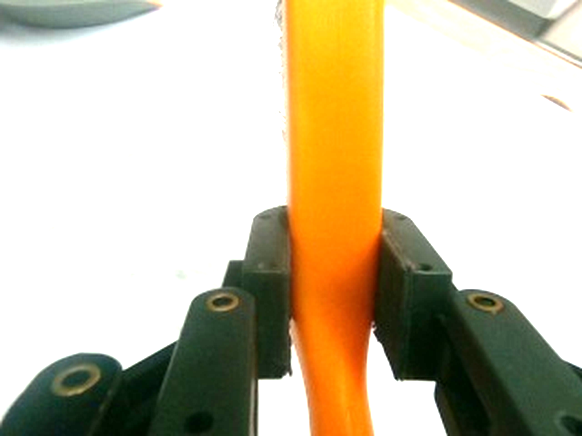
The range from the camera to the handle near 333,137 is 86mm.
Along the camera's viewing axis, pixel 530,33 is 1420mm out.
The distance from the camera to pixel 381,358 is 217mm.
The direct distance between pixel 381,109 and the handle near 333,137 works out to 12mm.
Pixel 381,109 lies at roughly 87mm from the camera.
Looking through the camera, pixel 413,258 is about 79mm away.
